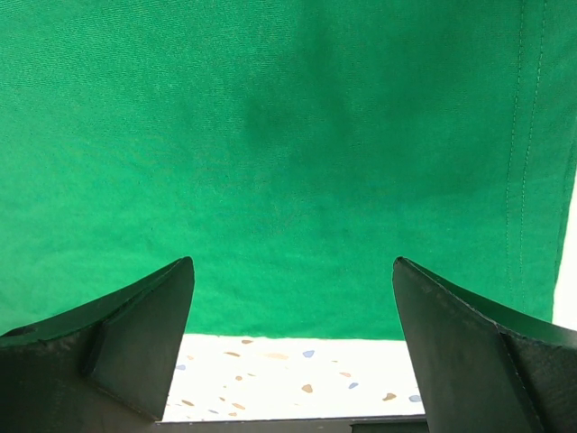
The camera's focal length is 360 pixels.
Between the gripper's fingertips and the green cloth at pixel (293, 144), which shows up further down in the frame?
The gripper's fingertips
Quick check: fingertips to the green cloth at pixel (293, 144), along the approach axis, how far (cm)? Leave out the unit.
4.8
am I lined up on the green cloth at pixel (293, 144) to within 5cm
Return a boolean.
True
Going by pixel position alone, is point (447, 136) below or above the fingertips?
Above
